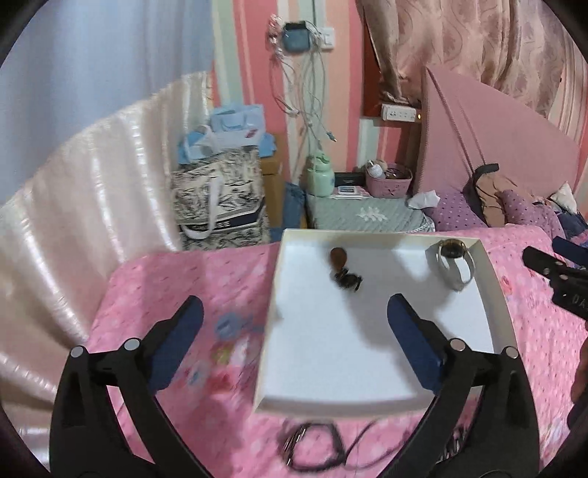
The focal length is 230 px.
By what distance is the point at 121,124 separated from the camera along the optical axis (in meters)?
0.242

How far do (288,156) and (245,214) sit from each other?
451mm

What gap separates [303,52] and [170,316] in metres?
0.834

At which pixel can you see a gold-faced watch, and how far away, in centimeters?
[454, 263], 29.5 centimeters

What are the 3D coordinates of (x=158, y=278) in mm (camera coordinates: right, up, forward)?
(-210, -69, 306)

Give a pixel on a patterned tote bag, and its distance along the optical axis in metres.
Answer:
(220, 198), 0.515 metres

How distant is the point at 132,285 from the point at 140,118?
264 mm

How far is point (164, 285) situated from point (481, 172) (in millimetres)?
1178

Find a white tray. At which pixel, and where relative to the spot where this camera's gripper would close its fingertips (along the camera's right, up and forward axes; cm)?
[367,400], offset (7.9, -14.2, 5.4)

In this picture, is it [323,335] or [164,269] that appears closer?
[323,335]

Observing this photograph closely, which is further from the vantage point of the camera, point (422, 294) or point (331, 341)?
point (422, 294)

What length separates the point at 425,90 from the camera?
0.604m

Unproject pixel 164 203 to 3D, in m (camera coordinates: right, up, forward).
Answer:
(-0.237, 0.056, 0.367)

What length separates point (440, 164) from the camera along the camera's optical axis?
0.748 metres

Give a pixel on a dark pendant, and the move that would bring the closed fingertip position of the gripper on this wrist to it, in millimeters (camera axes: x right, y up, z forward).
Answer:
[344, 270], offset (67, -12, 158)

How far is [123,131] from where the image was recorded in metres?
0.250

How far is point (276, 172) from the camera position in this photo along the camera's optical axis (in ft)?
2.144

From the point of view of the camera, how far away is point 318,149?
87.3cm

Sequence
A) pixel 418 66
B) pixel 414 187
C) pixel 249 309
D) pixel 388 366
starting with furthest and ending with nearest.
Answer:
pixel 414 187 > pixel 418 66 > pixel 249 309 > pixel 388 366

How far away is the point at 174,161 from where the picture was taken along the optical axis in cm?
50.6

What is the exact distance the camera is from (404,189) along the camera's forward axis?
0.861m

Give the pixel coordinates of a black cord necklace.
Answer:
[316, 445]
